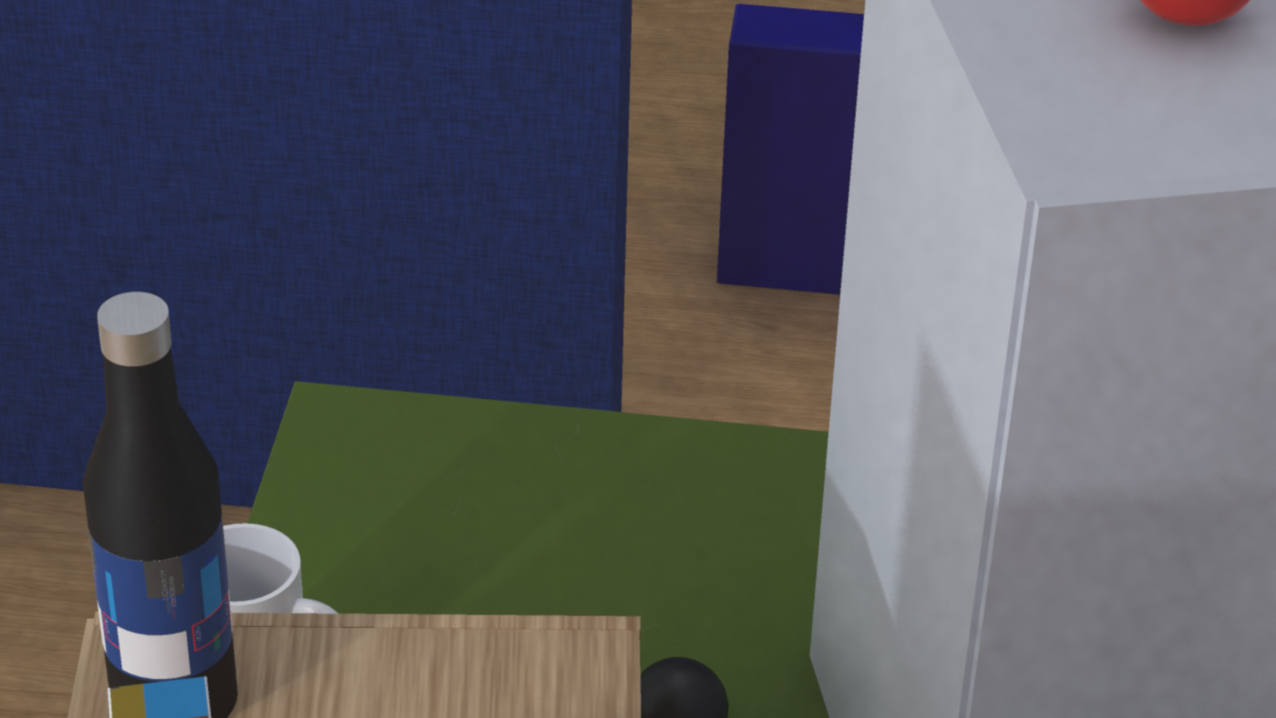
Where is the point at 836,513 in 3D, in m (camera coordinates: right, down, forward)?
(0.109, 0.085, 1.591)

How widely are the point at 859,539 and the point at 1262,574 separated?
0.266 meters

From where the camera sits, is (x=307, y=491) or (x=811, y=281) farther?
(x=811, y=281)

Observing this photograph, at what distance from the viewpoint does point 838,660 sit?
1621 millimetres

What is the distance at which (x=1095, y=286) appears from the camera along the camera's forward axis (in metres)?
1.206

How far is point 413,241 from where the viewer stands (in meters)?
2.915

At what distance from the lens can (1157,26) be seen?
1285 millimetres

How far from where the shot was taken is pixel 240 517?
10.373ft

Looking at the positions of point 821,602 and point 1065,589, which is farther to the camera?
point 821,602

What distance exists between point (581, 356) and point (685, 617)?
1.275 m

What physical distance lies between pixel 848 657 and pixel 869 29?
373 mm

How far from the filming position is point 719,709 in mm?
1606

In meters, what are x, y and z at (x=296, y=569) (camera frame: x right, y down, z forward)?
(-0.187, 0.115, 1.582)

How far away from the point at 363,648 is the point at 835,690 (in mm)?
340

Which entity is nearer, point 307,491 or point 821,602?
point 821,602

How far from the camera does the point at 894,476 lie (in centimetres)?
144.8

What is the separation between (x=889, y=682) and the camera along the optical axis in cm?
150.2
